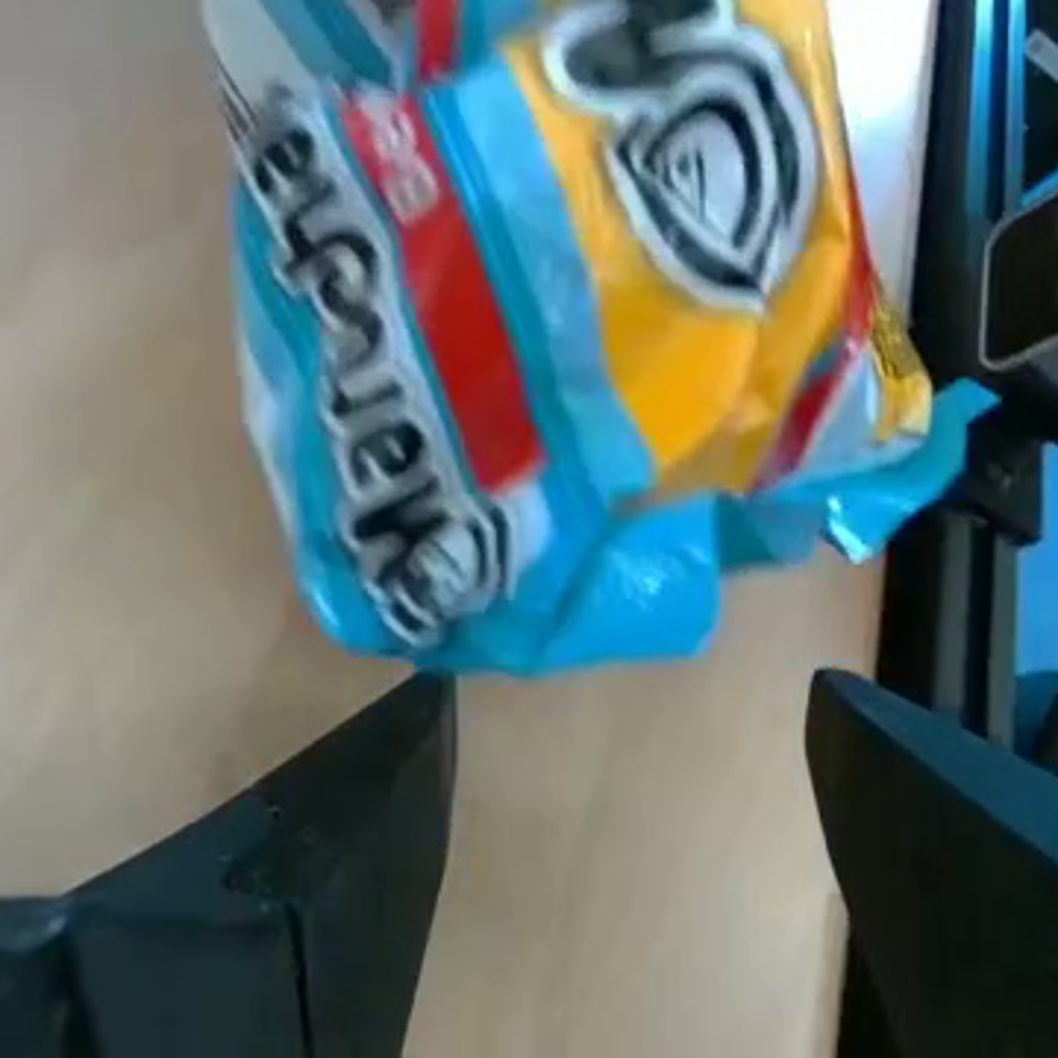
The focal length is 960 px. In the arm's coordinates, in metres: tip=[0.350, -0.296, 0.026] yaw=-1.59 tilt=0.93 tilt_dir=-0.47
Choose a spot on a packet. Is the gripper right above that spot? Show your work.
Packet: at (586, 386)
Where the gripper would land: (515, 754)
Error right in the image ≈ -0.025 m (measured in the arm's xy plane; from this camera angle, the point appears right of the landing spot)
Error up in the image ≈ 0.018 m
Image right, in the arm's axes = (cos(yaw), sin(yaw)) = (cos(-1.59), sin(-1.59)) = (-0.019, -1.000)
Image up, in the arm's axes = (-sin(yaw), cos(yaw)) = (1.000, -0.019)
Move = error right * image right + error up * image up = -0.025 * (-0.019, -1.000) + 0.018 * (1.000, -0.019) = (0.018, 0.025) m
Goal = tip + move = (0.350, -0.296) + (0.018, 0.025) = (0.368, -0.271) m
Length of the move = sqrt(0.018^2 + 0.025^2) = 0.031 m
Lined up (within 0.02 m)? 0.031 >= 0.02, so no
